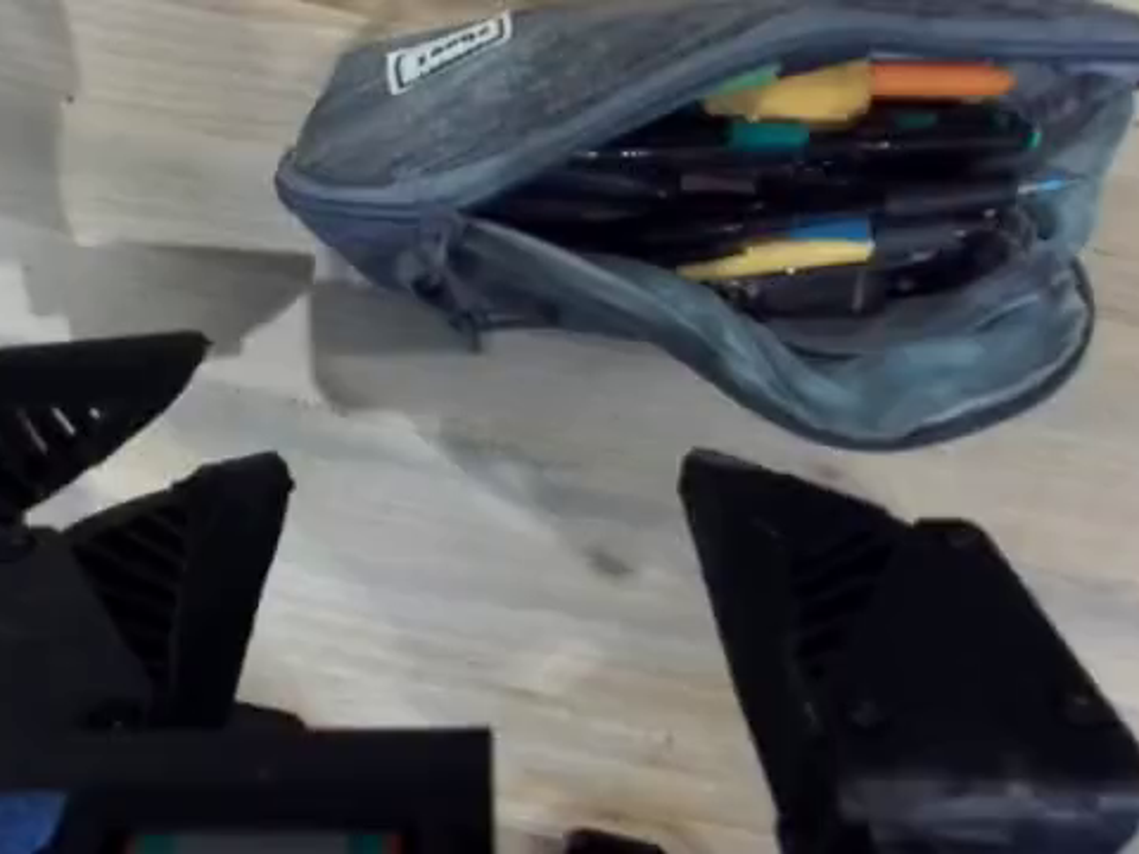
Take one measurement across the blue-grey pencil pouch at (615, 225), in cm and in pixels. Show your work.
Actual size ≈ 22.5 cm
Opposite edges: (302, 225), (1095, 225)
Size in the image = 1095 − 302 = 793 px
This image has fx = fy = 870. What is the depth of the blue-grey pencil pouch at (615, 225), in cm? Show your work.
Depth = focal length × actual size ÷ size in the image = 870 × 22.5 ÷ 793 = 24.7 cm
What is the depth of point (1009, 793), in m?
0.098
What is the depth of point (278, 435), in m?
0.338
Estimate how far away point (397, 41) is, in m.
0.263
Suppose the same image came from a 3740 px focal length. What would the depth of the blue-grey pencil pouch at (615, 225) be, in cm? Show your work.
Depth = focal length × actual size ÷ size in the image = 3740 × 22.5 ÷ 793 = 106.1 cm
